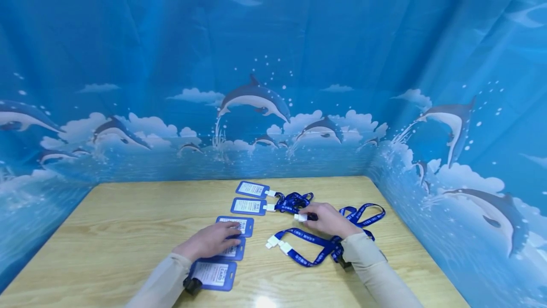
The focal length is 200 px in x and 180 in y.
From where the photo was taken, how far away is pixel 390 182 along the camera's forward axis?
0.693m

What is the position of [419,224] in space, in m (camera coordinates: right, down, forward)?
(0.419, 0.225, 0.585)

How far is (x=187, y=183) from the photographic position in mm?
728

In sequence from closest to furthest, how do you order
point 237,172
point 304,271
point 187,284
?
point 187,284 → point 304,271 → point 237,172

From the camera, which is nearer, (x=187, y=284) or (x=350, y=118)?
(x=187, y=284)

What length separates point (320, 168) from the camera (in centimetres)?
76.5

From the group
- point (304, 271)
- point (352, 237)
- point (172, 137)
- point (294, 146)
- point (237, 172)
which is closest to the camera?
point (352, 237)

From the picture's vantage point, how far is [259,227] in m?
0.595

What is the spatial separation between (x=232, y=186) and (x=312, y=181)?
304mm

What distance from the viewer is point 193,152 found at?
631 millimetres

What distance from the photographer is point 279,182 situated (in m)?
0.772

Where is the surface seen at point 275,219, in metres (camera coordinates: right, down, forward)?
(0.005, 0.221, 0.622)

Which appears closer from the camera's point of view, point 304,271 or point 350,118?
point 304,271

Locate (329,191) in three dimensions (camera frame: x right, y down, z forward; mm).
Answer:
(203, 149, 736)

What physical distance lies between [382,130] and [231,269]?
24.71 inches

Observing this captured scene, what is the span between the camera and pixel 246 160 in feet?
2.239

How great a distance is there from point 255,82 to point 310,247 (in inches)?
19.67

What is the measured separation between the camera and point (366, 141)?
677mm

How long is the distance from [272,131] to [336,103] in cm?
20.3

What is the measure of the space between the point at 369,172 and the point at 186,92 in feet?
2.365

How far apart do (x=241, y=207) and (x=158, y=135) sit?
34.1 centimetres

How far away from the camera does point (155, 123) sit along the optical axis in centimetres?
54.1
